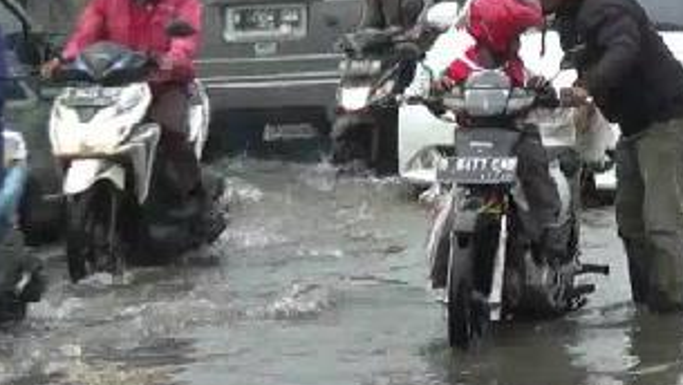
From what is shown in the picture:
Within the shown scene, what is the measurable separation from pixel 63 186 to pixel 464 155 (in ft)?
8.91

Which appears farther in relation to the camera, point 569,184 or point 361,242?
point 361,242

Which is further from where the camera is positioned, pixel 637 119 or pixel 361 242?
pixel 361 242

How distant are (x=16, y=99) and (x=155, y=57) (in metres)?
1.01

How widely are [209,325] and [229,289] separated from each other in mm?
1052

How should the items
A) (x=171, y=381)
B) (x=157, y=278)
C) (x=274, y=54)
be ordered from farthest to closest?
(x=274, y=54)
(x=157, y=278)
(x=171, y=381)

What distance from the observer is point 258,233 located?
13.5 metres

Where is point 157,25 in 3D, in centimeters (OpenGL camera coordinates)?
(-88, 80, -1205)

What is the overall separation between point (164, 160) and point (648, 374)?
151 inches

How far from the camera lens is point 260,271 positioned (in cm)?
1196

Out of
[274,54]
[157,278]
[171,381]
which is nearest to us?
[171,381]

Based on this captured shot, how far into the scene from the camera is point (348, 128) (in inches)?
642

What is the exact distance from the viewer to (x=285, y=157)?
18.3 m

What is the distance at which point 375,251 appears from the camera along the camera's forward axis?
12.6 meters

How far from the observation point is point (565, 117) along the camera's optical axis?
12454 millimetres

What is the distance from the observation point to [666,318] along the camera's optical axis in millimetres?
10153

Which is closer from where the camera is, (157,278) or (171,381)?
(171,381)

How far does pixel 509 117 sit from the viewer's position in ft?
30.9

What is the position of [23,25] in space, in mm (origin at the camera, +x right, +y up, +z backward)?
(-1575, 827, -12530)

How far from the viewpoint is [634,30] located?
9765 mm

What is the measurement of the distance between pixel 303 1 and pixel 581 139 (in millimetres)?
5941

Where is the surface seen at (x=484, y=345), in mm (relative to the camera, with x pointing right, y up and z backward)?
(544, -583, -9592)

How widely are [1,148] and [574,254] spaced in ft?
7.67
